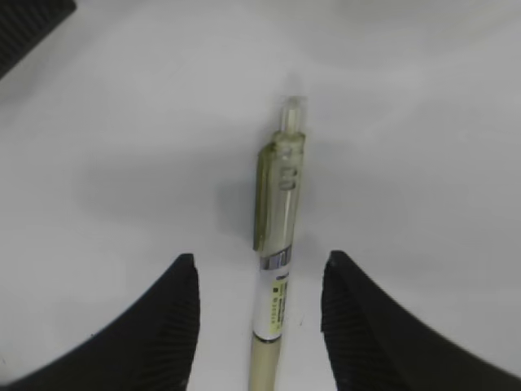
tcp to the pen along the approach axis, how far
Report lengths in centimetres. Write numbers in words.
two centimetres

